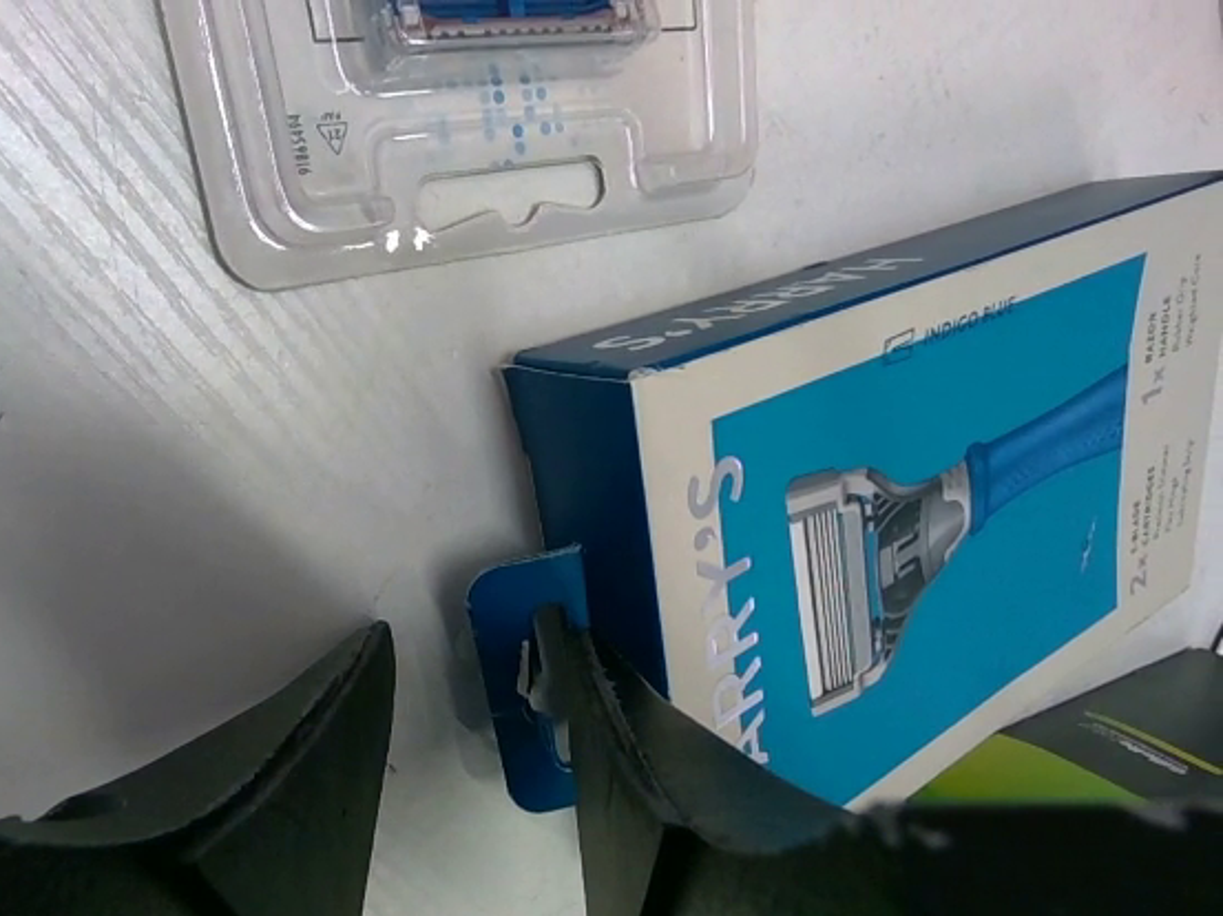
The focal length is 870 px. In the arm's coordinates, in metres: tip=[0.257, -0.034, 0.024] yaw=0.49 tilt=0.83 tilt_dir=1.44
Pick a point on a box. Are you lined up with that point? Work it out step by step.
Box: at (872, 487)
Going straight down, the gripper lands at: (475, 637)
Error right in the image ≈ 0.069 m
Error up in the image ≈ 0.025 m
Image right, in the arm's axes = (cos(yaw), sin(yaw)) = (cos(0.49), sin(0.49)) = (0.882, 0.471)
Image up, in the arm's axes = (-sin(yaw), cos(yaw)) = (-0.471, 0.882)
Move = error right × image right + error up × image up = 0.069 × (0.882, 0.471) + 0.025 × (-0.471, 0.882) = (0.049, 0.055) m
New position = tip + move = (0.257, -0.034) + (0.049, 0.055) = (0.306, 0.021) m
Distance to move = √(0.049² + 0.055²) = 0.074 m
Lined up (within 0.02 m)? 0.074 ≥ 0.02, so no
